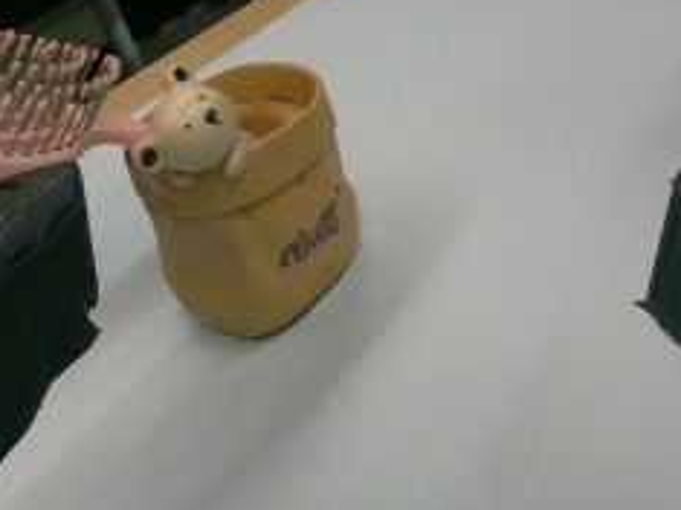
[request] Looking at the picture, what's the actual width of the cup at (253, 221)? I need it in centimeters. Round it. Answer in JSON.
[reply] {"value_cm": 7}
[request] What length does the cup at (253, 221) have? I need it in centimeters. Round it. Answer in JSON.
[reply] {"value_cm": 11}
